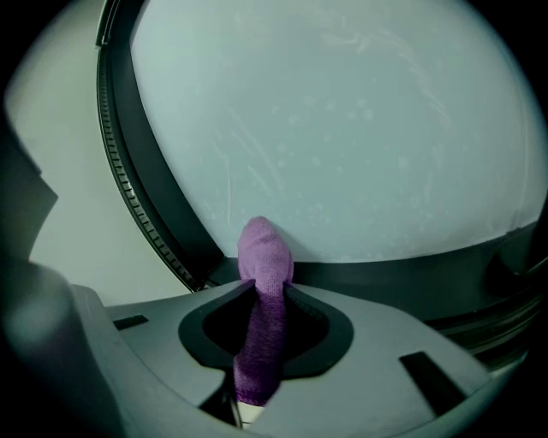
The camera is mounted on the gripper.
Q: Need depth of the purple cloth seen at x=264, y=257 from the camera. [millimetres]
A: 108
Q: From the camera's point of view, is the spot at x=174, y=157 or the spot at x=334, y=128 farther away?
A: spot at x=174, y=157
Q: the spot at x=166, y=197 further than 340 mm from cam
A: no
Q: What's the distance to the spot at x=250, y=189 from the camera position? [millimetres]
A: 118
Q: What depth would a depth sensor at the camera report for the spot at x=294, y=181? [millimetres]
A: 93
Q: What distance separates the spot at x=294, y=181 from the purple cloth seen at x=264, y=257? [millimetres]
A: 67
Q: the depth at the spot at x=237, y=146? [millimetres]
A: 99
